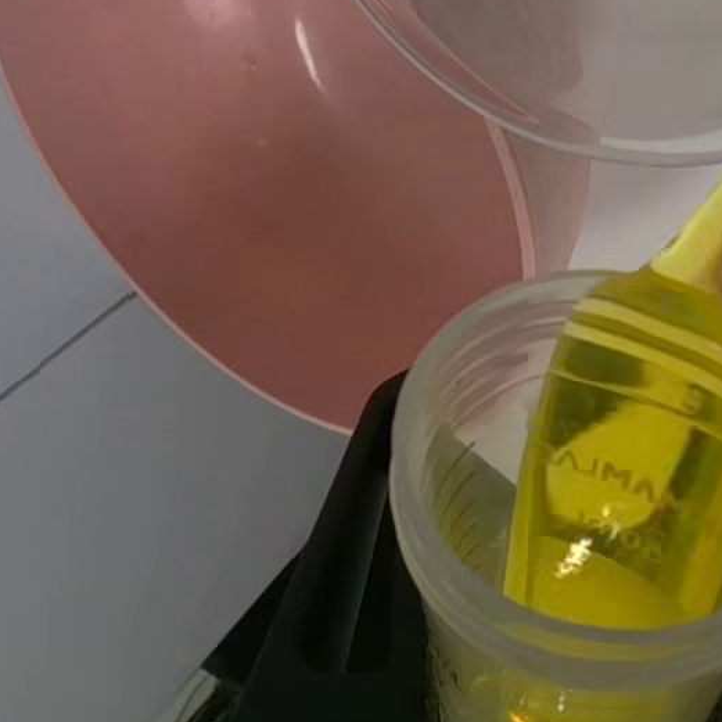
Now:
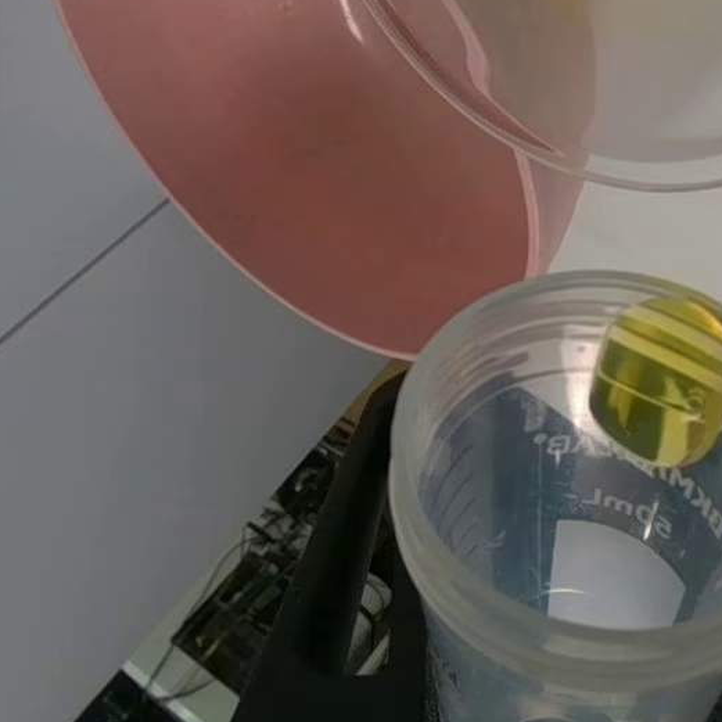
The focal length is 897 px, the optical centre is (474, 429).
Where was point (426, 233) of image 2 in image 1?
[401, 305]
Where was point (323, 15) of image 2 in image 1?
[286, 79]
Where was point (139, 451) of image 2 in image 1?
[94, 568]
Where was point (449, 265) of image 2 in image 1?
[428, 337]
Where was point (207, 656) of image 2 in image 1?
out of view
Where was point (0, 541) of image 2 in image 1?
out of view
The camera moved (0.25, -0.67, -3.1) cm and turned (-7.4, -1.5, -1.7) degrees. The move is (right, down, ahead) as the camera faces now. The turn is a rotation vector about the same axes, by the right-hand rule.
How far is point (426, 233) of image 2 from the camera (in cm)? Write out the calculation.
Match in image 1: (401, 305)
Lens distortion: small
Without the rotation = (401, 305) rotated by (7.4, 1.5, 1.7) degrees = (429, 183)
Disparity in y = 183 - 233 = -50 px
Pixels from centre = 183 - 429 = -246 px
Depth = (focal length * move down - pixels from centre * move ahead) / disparity = (897 * (-0.67) - (-246) * (-3.1)) / (-50) = (-600.99 - 762.6) / (-50) = -1363.59 / (-50) = 27.3 cm
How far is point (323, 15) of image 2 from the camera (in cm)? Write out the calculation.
Match in image 1: (286, 79)
Lens distortion: small
Without the rotation = (286, 79) rotated by (7.4, 1.5, 1.7) degrees = (312, -66)
Disparity in y = -66 - 15 = -81 px
Pixels from centre = -66 - 429 = -495 px
Depth = (focal length * move down - pixels from centre * move ahead) / disparity = (897 * (-0.67) - (-495) * (-3.1)) / (-81) = (-600.99 - 1534.5) / (-81) = -2135.49 / (-81) = 26.4 cm
